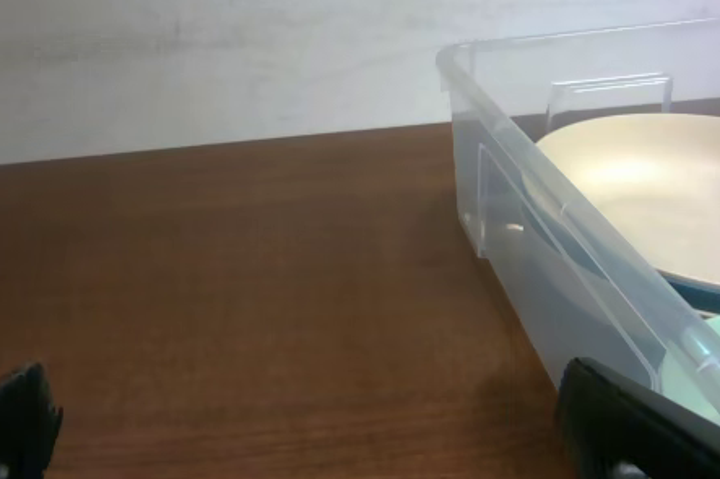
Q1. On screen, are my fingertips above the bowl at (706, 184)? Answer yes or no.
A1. No.

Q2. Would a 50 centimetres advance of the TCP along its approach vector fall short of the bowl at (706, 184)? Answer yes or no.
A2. No.

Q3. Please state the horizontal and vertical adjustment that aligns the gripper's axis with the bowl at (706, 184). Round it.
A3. Right: 28 centimetres, down: 8 centimetres.

